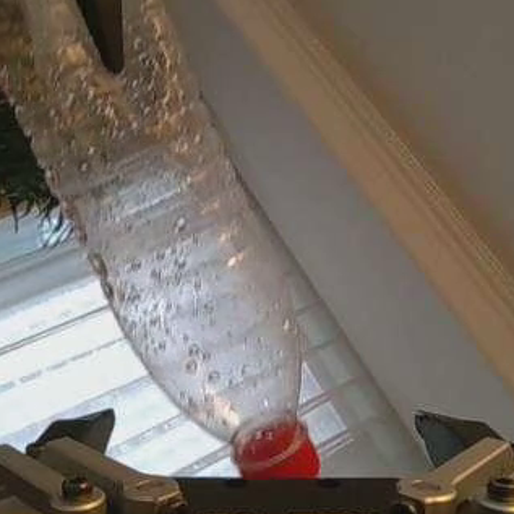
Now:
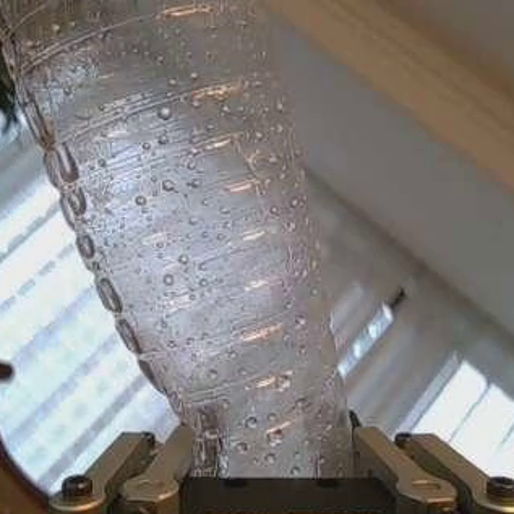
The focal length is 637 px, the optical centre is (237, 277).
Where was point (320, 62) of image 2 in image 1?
[399, 258]
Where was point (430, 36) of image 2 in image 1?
[513, 269]
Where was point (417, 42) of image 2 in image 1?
[499, 271]
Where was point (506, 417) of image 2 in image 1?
out of view
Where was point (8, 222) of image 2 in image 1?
[57, 305]
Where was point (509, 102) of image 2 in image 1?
out of view
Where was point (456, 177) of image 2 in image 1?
[503, 415]
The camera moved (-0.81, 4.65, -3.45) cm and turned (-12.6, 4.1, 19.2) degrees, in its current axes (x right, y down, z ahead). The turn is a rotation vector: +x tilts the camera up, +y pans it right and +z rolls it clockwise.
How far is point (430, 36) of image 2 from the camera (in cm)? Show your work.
In image 1: (513, 269)
Lens distortion: small
Corrected for the turn = (513, 269) rotated by (12.6, -4.1, -19.2) degrees = (430, 45)
Shift in y = 45 - 36 = 9 px, too small to triangulate
Depth ≈ 202.1 cm
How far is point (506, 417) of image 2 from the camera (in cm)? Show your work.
In image 1: out of view, so can't triangulate
Depth ≈ 263.6 cm
